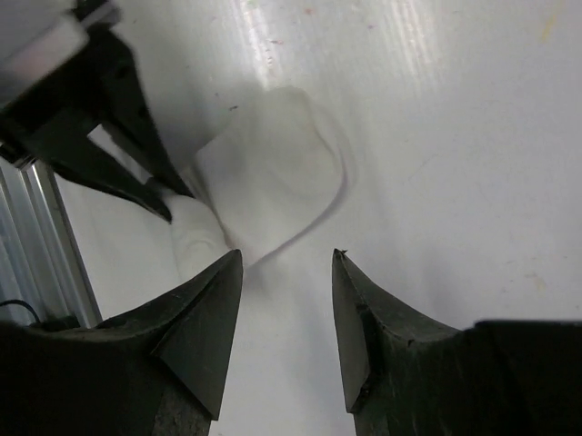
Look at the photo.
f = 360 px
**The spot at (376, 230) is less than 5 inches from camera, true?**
No.

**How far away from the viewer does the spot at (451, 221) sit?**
Roughly 8.7 inches.

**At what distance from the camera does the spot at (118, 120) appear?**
Somewhere near 7.3 inches.

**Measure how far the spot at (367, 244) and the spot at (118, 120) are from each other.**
Just about 6.5 inches.

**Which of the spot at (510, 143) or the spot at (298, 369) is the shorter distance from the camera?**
The spot at (510, 143) is closer.

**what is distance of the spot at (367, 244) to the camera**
The spot at (367, 244) sits about 9.4 inches away.

